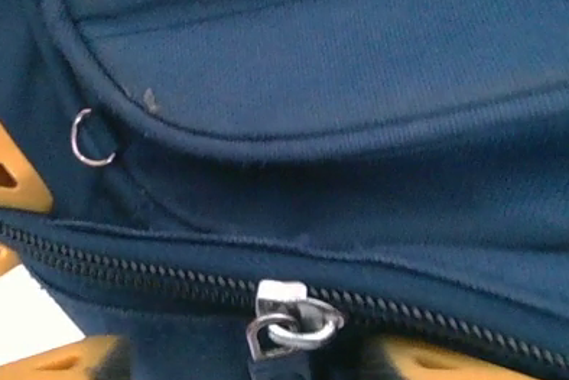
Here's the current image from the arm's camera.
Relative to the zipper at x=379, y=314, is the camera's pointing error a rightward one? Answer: no
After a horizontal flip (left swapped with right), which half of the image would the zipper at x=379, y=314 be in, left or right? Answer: left
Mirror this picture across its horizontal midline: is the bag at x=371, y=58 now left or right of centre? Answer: right
